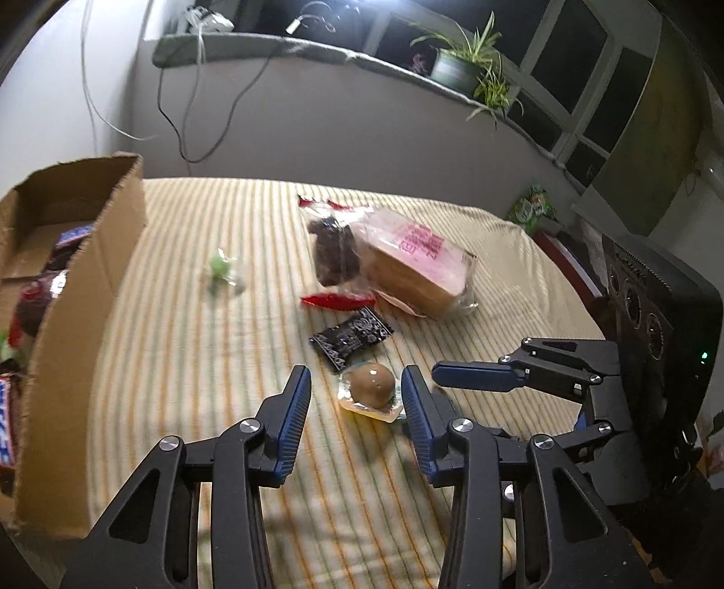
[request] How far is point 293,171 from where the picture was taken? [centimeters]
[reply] 59.8 centimeters
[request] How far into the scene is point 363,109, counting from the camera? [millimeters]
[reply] 516 millimeters
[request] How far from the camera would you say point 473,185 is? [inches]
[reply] 29.5 inches
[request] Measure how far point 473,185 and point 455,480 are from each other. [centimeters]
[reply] 86.1 centimeters
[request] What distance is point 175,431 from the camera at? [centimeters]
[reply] 10.6 centimeters
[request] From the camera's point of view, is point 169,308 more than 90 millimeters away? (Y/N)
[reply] Y
